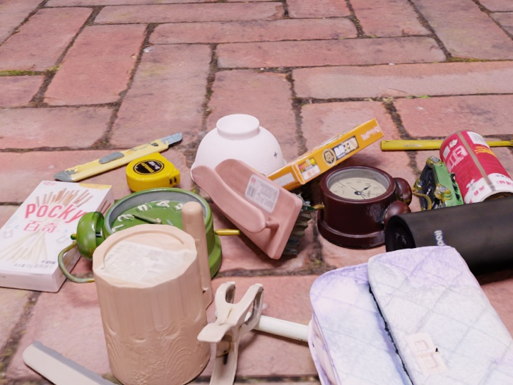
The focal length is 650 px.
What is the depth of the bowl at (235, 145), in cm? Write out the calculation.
Opposite edges: (195, 156), (286, 162)
True span parallel to the image plane ≈ 10.8 cm
Apparent span = √((286 - 195)² + (162 - 156)²) = 91 px
Distance = focal length · true span / apparent span = 650 · 10.8 / 91 = 77.1 cm
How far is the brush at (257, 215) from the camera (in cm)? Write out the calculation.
Opposite edges: (194, 166), (288, 252)
True span parallel to the image plane ≈ 12.9 cm
Apparent span = √((288 - 194)² + (252 - 166)²) = 127 px
Distance = focal length · true span / apparent span = 650 · 12.9 / 127 = 66.0 cm
